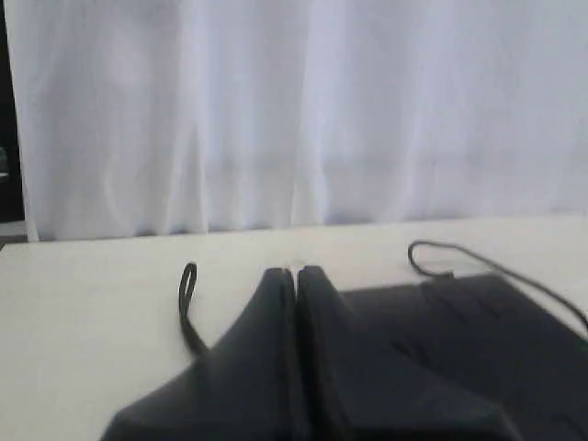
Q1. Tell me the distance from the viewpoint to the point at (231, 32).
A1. The point at (231, 32) sits 59.2cm from the camera.

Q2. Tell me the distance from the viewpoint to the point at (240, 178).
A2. The point at (240, 178) sits 68.3cm from the camera.

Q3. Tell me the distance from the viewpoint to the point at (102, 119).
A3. The point at (102, 119) sits 59.5cm from the camera.

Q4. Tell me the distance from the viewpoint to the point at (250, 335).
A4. The point at (250, 335) sits 8.1cm from the camera.

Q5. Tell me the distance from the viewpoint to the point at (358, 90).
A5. The point at (358, 90) sits 66.9cm from the camera.

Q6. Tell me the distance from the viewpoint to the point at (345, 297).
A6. The point at (345, 297) sits 52.0cm from the camera.

